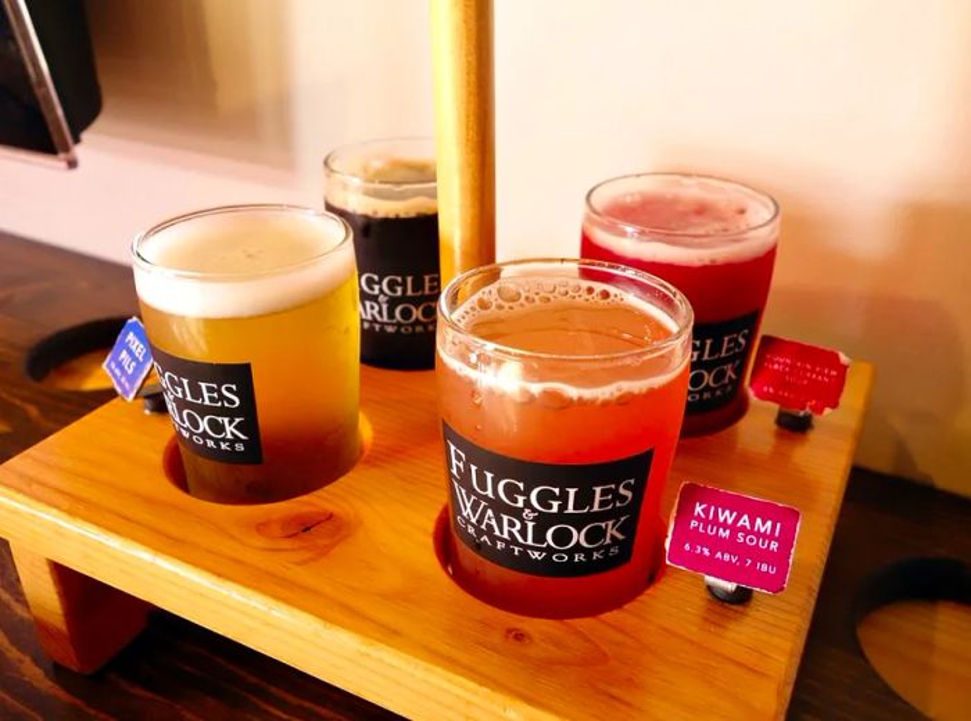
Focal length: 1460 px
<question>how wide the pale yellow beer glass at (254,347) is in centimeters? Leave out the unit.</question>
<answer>5.7</answer>
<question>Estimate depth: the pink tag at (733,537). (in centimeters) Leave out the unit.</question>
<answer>37.1</answer>
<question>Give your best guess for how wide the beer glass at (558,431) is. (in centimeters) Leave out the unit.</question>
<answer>5.9</answer>
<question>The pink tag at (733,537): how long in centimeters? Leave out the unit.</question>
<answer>3.1</answer>
